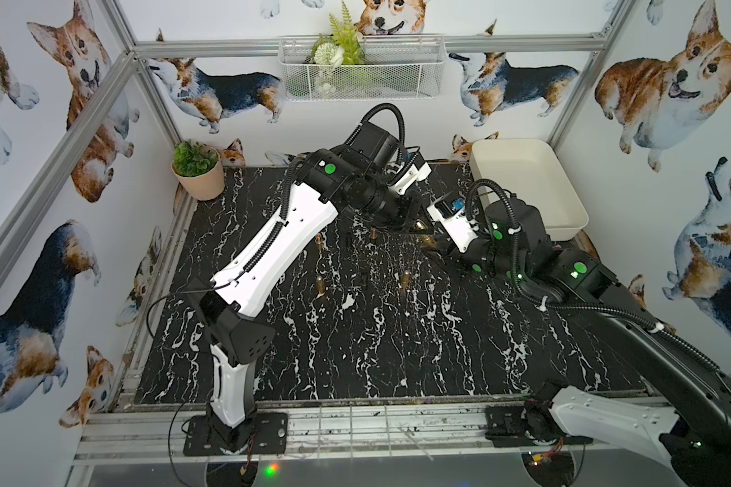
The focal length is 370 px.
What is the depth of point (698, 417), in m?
0.412
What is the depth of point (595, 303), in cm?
45.5
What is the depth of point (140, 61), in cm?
94.5
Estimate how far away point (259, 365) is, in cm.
84.6
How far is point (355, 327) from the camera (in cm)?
89.8
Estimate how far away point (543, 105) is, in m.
1.115
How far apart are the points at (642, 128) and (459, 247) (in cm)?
62.1
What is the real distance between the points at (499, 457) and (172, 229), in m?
1.019
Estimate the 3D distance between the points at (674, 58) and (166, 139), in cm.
129.0
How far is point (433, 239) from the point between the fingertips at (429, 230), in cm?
1.9
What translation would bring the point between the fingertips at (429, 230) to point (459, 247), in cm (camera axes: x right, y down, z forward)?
3.3, 2.0, -7.9
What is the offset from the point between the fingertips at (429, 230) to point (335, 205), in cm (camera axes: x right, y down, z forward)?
-16.2, -4.9, -17.3
